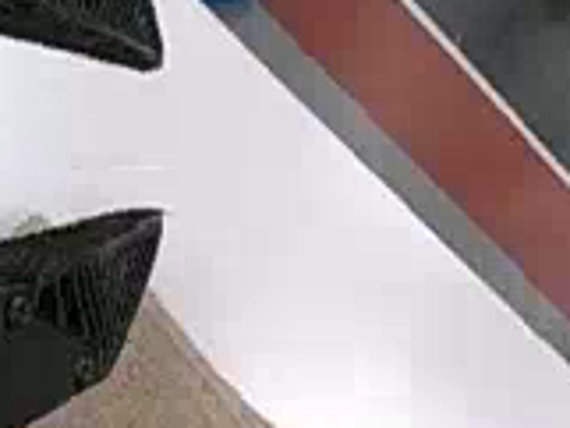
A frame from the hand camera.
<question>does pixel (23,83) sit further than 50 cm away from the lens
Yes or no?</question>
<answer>no</answer>
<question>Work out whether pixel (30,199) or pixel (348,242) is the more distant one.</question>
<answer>Pixel (348,242).</answer>
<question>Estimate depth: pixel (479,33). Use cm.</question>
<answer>Depth: 335.6 cm.</answer>
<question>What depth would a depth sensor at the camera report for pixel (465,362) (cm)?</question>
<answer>Estimated at 44.8 cm.</answer>
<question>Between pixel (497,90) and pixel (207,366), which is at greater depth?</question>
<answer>That's pixel (497,90).</answer>
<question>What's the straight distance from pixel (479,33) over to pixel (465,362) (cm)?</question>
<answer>I get 314.5 cm.</answer>
